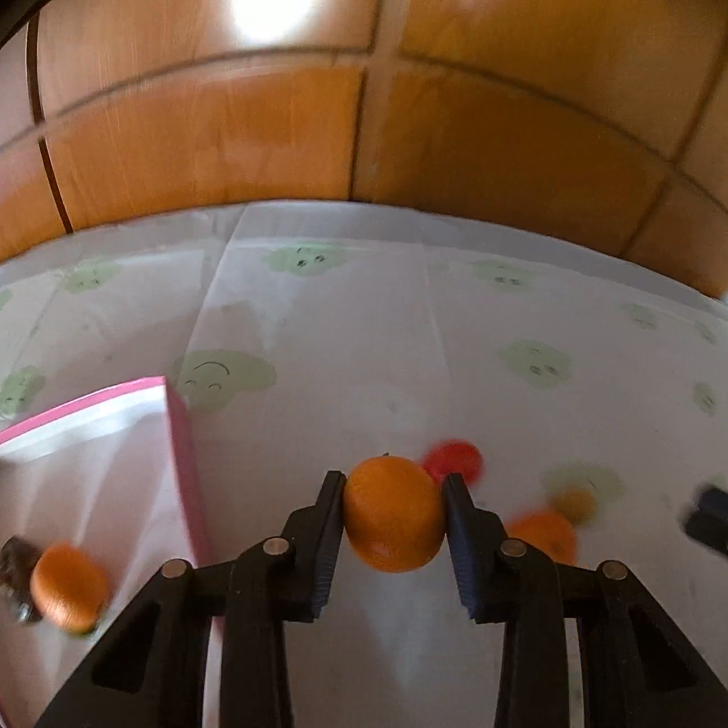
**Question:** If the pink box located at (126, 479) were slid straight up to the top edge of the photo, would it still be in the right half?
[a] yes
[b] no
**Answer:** b

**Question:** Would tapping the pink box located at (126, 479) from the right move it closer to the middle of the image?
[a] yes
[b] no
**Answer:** b

